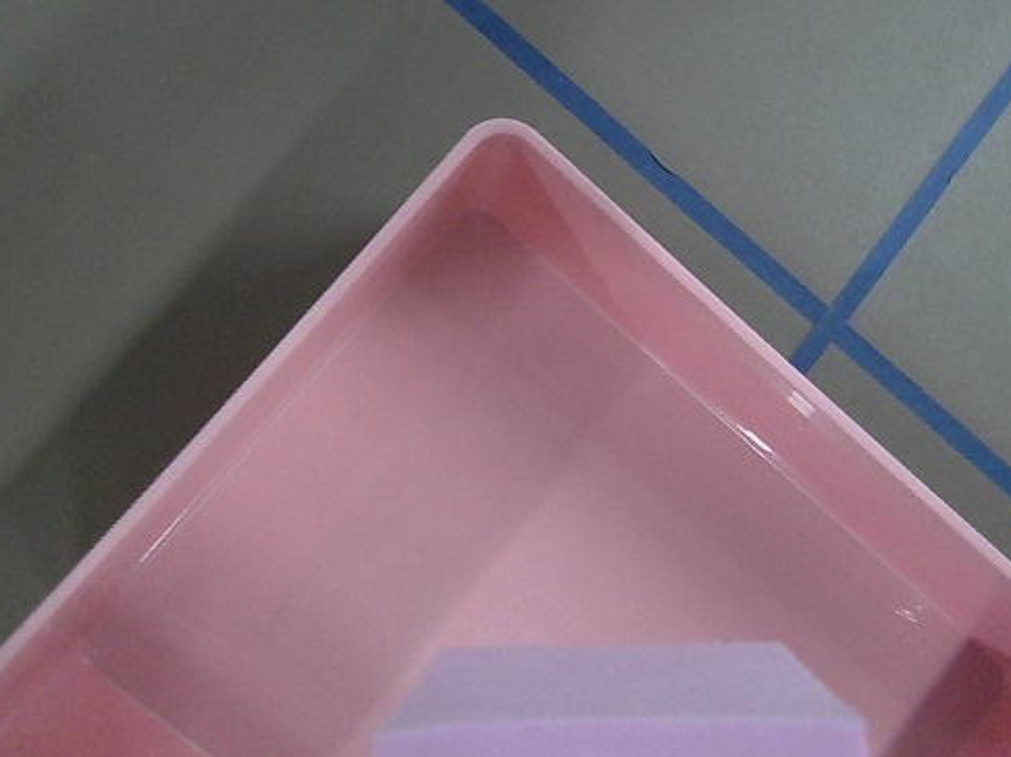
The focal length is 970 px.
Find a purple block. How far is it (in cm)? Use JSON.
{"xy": [724, 720], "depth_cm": 12.8}
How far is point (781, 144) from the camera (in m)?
0.398
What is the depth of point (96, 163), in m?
0.359
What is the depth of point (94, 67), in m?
0.359
